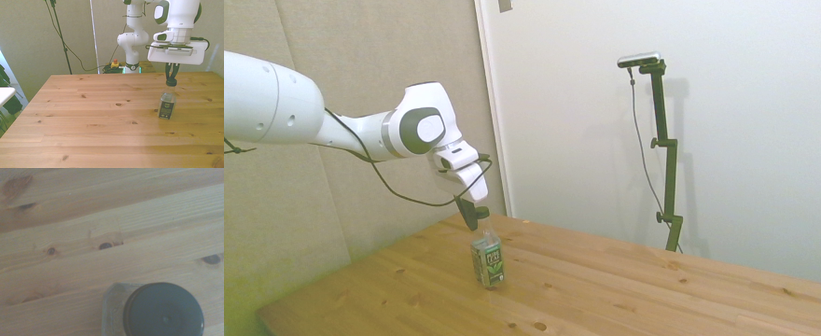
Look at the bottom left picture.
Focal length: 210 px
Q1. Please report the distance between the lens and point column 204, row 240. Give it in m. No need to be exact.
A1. 0.32 m

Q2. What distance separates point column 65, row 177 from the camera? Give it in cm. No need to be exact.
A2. 33 cm

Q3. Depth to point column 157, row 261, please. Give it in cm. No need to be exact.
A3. 31 cm

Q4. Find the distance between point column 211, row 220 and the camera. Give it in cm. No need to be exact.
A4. 32 cm

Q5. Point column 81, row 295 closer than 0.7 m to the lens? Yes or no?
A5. yes

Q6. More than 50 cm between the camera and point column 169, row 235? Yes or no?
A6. no

